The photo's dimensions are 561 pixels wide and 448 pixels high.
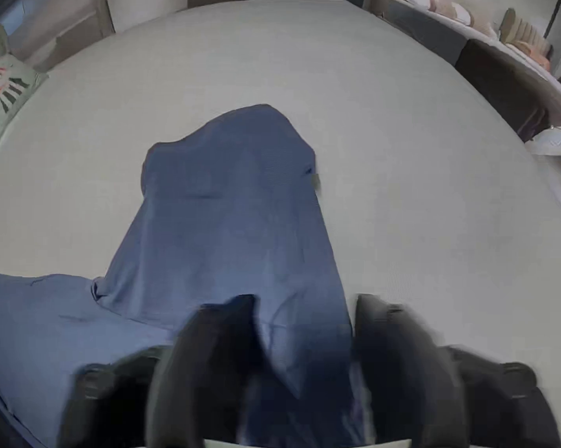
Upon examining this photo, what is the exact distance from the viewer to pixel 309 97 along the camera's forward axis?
0.217 m

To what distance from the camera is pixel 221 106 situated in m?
0.212

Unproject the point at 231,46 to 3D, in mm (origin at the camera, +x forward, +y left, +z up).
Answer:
(301, 98, 302)

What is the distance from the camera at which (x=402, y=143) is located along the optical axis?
18.4cm

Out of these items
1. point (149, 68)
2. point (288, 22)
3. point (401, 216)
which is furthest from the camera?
point (288, 22)

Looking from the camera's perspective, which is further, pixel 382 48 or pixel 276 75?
pixel 382 48

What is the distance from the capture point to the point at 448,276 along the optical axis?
127mm

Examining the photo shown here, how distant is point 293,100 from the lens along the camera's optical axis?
0.214 m

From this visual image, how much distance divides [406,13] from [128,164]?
93.07 inches

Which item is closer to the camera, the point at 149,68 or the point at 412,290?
the point at 412,290

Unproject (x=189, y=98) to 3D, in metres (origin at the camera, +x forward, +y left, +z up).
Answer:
(0.224, 0.113, 0.143)

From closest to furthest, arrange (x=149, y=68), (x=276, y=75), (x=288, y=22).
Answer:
(x=276, y=75), (x=149, y=68), (x=288, y=22)

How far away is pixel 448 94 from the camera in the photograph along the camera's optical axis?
23.8 cm

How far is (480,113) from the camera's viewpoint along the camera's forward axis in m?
0.222

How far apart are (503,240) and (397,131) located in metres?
0.153

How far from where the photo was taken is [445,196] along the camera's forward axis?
15.6 centimetres

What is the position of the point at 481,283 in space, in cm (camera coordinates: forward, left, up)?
(12.1, -15.2, -5.2)

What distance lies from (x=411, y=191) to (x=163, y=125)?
0.821ft

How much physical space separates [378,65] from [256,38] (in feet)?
0.755

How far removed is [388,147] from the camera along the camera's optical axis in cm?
18.2

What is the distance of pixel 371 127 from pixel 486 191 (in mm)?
140

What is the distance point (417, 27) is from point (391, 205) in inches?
82.24

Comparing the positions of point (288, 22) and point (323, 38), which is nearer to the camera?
point (323, 38)
